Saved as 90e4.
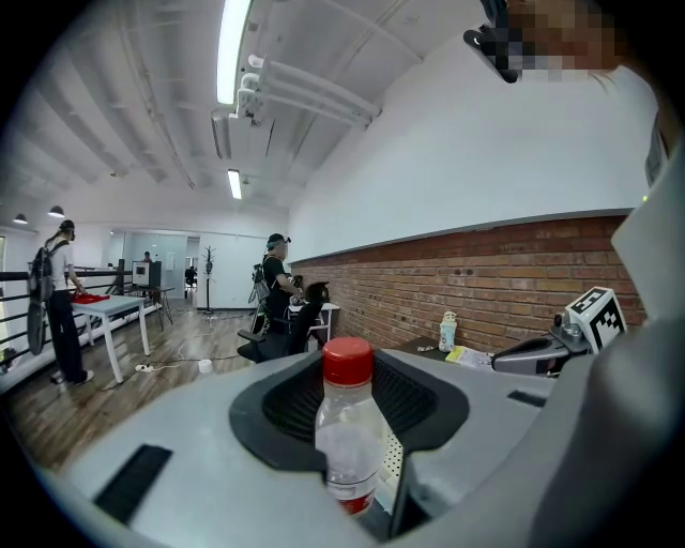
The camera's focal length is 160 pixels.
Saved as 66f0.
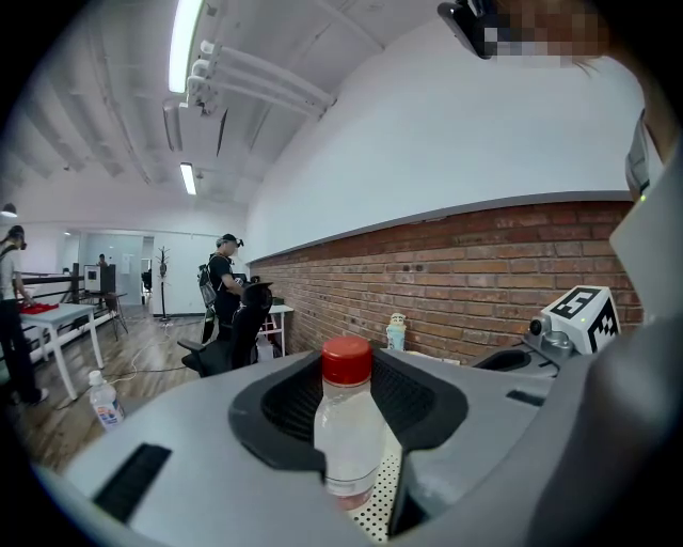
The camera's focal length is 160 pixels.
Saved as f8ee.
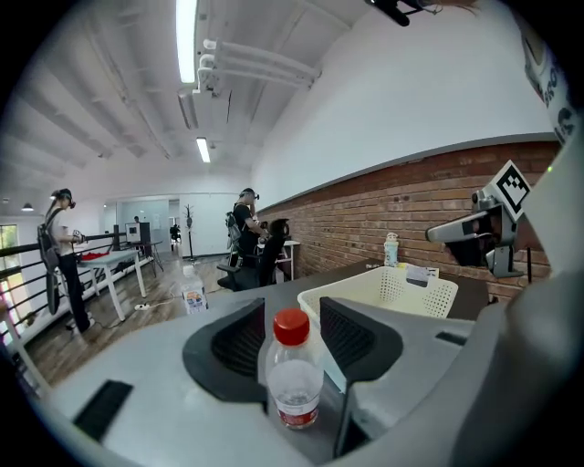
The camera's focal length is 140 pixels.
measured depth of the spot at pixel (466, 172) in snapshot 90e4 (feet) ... 2.2
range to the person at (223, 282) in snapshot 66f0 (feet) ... 4.7
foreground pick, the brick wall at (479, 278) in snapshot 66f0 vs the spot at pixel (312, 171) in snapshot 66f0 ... brick wall at (479, 278) in snapshot 66f0
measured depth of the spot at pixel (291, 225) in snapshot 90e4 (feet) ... 13.8
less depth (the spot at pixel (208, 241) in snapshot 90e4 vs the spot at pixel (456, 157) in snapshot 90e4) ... spot at pixel (456, 157) in snapshot 90e4
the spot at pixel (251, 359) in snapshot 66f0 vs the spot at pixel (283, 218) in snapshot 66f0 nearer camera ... spot at pixel (251, 359) in snapshot 66f0
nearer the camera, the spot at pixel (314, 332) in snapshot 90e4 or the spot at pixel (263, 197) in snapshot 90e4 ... spot at pixel (314, 332) in snapshot 90e4
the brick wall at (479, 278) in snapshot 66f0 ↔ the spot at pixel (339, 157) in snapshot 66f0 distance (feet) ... 3.8
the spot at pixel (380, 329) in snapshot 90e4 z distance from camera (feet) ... 4.5
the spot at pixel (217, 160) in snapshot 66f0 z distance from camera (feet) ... 7.2
